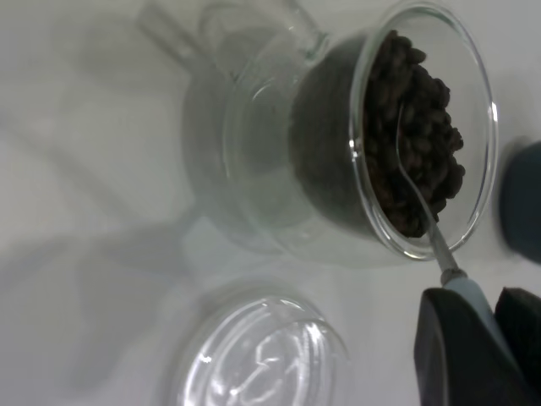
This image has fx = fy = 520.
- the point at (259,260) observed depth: 24.2 centimetres.
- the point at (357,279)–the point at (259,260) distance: 7.2 centimetres.
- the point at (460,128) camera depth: 21.0 centimetres.
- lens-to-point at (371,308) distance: 29.7 centimetres.
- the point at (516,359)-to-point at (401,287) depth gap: 21.7 centimetres.
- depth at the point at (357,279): 28.8 centimetres.
